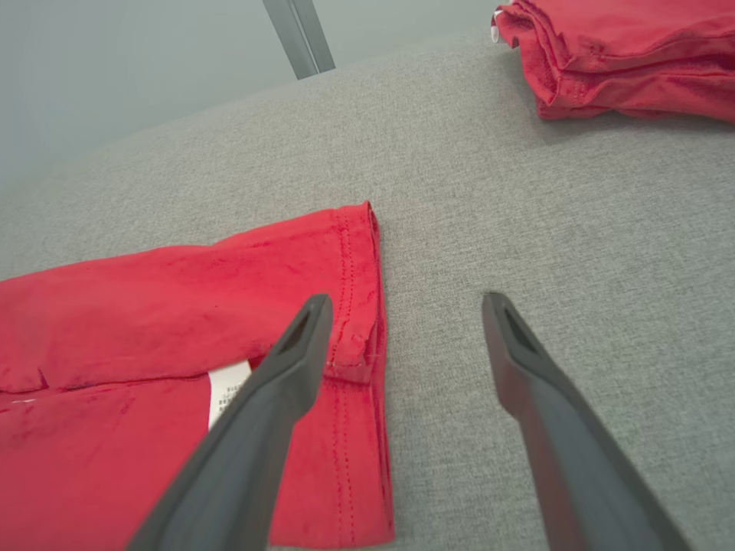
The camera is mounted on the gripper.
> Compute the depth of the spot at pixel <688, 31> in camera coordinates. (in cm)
16.3 cm.
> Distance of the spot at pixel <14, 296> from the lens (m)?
0.222 m.
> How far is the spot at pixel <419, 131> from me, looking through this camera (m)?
0.252 m.
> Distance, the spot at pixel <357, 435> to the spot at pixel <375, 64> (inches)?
12.4 in.
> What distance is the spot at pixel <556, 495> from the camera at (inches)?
2.4 in.
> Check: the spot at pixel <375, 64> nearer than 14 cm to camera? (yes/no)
No.
